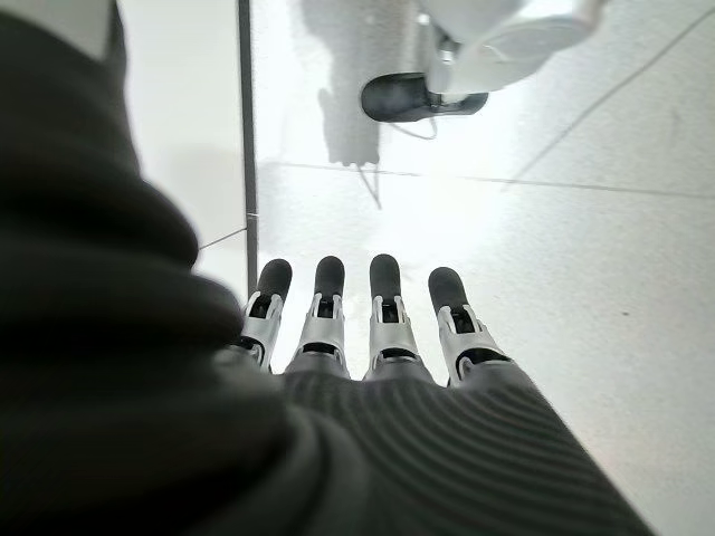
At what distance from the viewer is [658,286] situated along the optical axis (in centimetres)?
49.0

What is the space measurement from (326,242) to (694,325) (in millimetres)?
583

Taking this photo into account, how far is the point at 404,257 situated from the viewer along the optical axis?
1.860ft

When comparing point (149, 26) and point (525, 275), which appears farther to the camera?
point (525, 275)

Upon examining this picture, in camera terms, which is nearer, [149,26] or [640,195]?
[149,26]

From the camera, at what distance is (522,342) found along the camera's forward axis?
55.2cm

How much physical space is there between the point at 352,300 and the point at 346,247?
103 mm

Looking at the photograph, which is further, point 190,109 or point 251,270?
point 251,270

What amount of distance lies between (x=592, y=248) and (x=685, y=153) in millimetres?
168

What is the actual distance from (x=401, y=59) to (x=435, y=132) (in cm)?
11.5

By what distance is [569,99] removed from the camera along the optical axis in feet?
1.495

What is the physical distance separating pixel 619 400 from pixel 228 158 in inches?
29.20

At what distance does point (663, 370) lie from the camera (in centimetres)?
51.7

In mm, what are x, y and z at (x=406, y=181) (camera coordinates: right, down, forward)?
(126, -145, 534)

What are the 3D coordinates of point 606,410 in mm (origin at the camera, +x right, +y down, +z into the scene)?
(472, 236, 555)

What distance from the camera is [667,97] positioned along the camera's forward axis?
0.430m

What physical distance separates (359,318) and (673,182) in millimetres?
504

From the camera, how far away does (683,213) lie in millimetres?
458

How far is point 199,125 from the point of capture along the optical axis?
420mm

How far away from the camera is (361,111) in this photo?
52.0cm

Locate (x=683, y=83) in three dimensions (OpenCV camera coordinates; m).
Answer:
(0.474, -0.251, 0.421)
